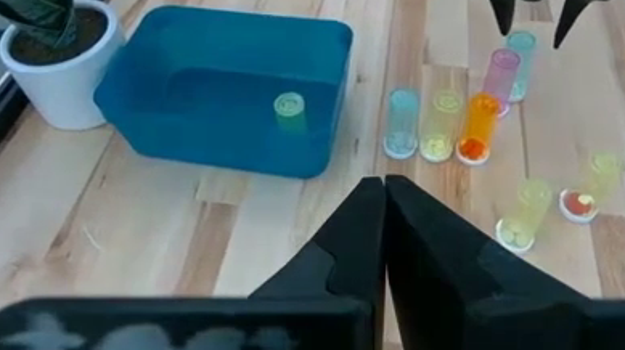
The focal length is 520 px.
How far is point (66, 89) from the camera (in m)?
0.42
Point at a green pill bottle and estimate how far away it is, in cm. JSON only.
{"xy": [291, 108], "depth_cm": 38.2}
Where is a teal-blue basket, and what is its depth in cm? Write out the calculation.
Position in the image: (227, 81)
Endpoints: (210, 165), (232, 12)
Size in pixels = √((232 - 210)² + (165 - 12)²) = 155 px
True size ≈ 13.5 cm
Distance from the camera = focal length · true size / size in pixels = 520 · 13.5 / 155 = 45.3 cm
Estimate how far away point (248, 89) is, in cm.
47.7
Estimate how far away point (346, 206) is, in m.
0.09
